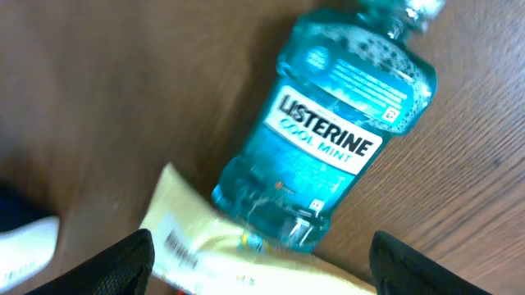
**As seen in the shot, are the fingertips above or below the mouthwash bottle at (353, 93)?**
Below.

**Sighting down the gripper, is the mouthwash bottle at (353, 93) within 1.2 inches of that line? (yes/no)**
No.

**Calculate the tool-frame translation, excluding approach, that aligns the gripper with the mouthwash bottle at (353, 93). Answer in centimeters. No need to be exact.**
Right 4 centimeters; up 4 centimeters.

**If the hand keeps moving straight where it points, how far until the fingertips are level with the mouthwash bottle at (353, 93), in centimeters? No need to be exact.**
5 centimeters.

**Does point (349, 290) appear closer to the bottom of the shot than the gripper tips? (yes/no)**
Yes.

